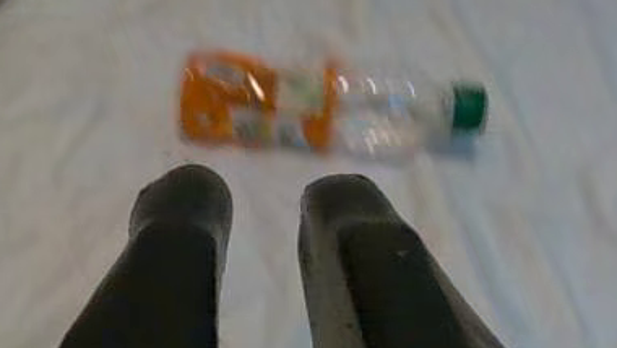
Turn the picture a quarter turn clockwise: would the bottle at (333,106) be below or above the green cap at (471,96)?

above

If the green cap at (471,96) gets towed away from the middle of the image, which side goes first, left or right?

right

